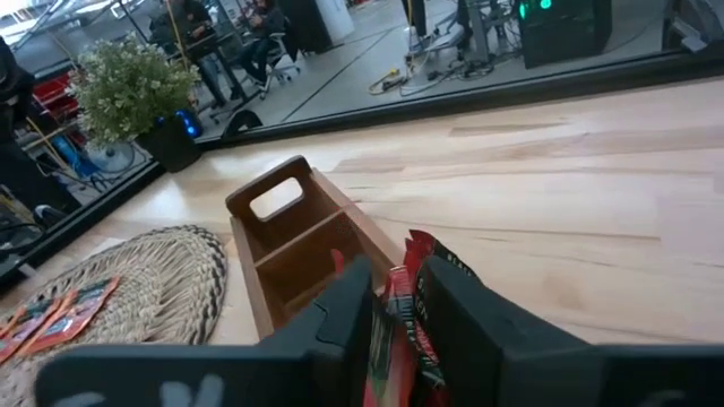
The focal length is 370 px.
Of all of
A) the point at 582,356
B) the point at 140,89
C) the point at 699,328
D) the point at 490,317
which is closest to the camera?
the point at 582,356

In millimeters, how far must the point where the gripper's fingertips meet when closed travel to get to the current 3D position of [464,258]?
128

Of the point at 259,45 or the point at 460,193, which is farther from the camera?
the point at 259,45

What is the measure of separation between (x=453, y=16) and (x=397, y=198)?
3.654 metres

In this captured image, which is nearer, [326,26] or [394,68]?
[394,68]

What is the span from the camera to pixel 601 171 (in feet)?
0.783

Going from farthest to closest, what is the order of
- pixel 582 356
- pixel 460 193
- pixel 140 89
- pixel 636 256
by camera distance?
pixel 140 89 > pixel 460 193 > pixel 636 256 > pixel 582 356

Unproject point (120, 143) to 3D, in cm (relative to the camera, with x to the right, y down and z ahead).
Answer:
(-38.0, -9.7, 57.2)

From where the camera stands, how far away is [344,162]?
1.316ft

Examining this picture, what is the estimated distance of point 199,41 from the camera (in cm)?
421.7

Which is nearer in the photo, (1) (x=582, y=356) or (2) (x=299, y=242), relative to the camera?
(1) (x=582, y=356)

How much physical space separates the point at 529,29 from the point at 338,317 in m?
2.848

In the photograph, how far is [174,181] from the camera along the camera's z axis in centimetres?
60.3

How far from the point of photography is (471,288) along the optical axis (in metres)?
0.081

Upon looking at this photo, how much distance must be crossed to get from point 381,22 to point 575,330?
5.138 m

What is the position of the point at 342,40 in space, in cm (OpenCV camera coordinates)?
(-29.5, -232.1, 516.4)

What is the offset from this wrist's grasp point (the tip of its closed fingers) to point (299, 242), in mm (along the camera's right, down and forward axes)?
(-49, 4, 111)

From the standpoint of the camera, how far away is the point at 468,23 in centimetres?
301.8

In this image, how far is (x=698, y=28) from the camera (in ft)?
0.892

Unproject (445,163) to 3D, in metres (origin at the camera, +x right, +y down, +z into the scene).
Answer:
(0.071, -0.036, 0.320)

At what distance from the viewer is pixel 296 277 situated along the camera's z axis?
0.749 feet

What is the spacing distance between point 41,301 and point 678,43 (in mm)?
654

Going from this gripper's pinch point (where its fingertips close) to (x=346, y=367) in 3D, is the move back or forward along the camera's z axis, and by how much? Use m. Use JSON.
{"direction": "back", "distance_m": 0.052}

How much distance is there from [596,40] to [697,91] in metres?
2.536

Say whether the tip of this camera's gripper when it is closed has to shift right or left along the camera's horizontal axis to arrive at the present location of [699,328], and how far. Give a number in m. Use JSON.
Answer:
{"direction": "right", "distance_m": 0.125}

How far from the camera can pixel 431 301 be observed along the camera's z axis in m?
0.095

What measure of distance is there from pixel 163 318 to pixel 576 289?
0.941 ft
